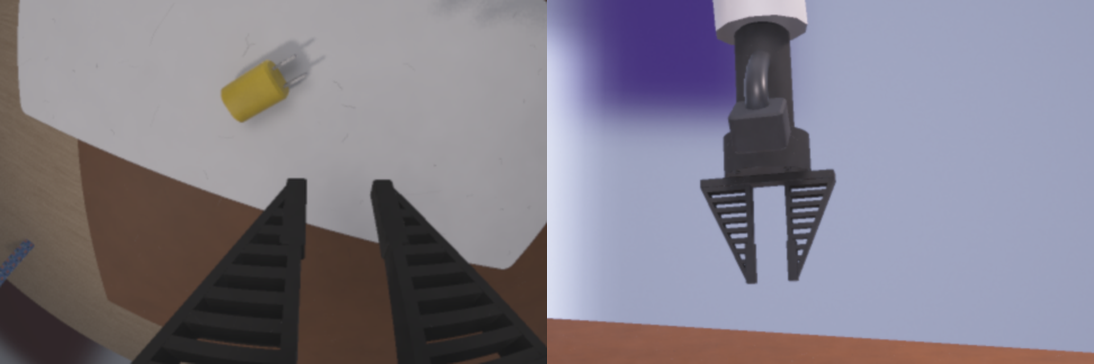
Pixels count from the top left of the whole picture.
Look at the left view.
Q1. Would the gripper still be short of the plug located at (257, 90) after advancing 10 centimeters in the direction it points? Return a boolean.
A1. False

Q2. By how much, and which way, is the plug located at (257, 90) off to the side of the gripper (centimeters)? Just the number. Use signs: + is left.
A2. +4.1

